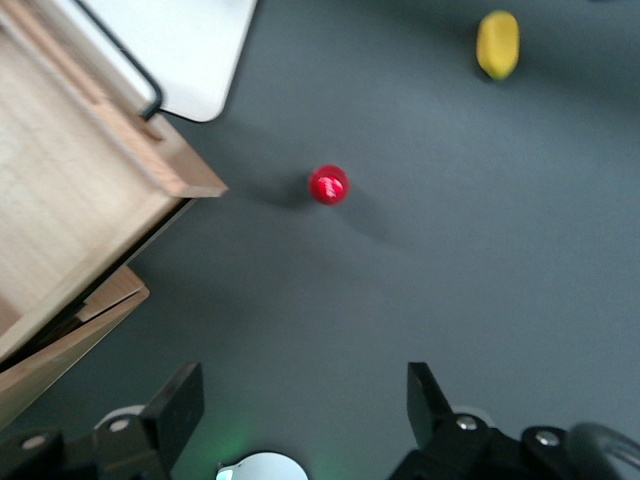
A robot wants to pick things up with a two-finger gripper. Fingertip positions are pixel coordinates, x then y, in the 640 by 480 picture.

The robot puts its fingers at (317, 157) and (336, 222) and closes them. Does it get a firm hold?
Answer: Yes

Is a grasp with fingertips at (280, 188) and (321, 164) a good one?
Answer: No

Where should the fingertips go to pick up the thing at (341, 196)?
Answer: [[308, 201], [348, 177]]

